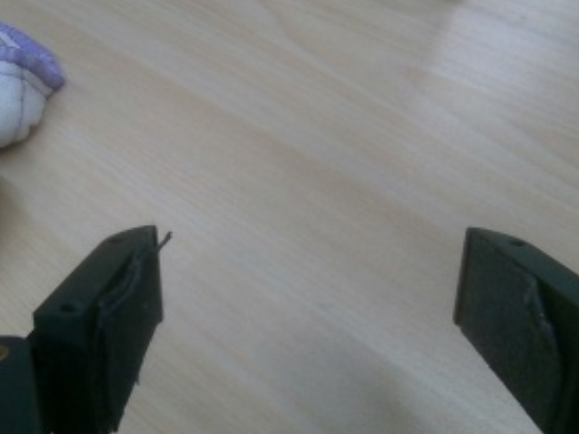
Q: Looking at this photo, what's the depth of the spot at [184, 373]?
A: 0.133 metres
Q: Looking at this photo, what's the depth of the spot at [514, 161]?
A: 0.177 metres
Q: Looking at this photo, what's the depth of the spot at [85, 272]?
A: 0.075 metres
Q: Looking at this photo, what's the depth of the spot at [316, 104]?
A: 0.191 metres
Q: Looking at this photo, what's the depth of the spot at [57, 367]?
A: 0.064 metres
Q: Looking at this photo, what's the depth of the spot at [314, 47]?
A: 0.209 metres
